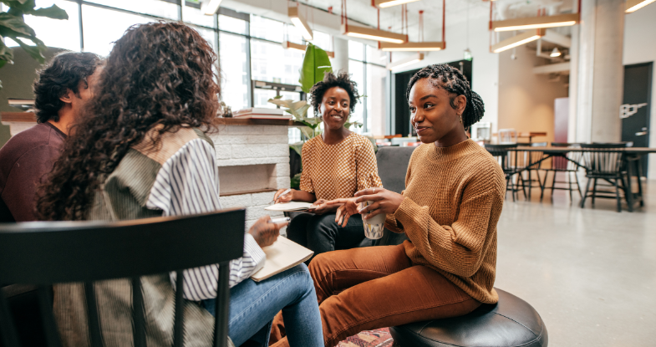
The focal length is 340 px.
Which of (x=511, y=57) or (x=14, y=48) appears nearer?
(x=14, y=48)

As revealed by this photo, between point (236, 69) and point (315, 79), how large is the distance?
17.8 feet

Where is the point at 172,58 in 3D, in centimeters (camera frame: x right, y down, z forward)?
(-36, -26, 77)

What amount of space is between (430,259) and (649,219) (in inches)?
176

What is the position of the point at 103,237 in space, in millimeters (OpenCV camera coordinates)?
(-311, 88, 464)

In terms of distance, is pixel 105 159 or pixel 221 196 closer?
pixel 105 159

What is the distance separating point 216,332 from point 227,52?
7.72m

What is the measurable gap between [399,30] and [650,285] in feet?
30.0

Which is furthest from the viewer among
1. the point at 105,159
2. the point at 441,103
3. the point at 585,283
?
the point at 585,283

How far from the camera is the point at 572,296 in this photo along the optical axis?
209 cm

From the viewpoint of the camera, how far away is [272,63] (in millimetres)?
8414

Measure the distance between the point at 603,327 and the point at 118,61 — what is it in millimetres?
2377

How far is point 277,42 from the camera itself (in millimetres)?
8391

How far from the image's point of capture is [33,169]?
123 centimetres

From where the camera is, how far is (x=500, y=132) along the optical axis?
8.44 m

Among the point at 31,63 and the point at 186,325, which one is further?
the point at 31,63

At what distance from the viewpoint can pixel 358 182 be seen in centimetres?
204

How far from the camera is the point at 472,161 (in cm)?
110

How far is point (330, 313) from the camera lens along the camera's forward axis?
109 cm

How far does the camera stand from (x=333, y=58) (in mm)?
8680

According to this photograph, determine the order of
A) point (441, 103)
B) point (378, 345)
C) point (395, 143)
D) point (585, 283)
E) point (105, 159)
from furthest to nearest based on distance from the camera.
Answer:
point (395, 143) > point (585, 283) > point (378, 345) > point (441, 103) > point (105, 159)

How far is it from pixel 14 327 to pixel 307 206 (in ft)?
3.90

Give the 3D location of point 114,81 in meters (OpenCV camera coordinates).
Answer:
(-0.48, -0.21, 0.75)
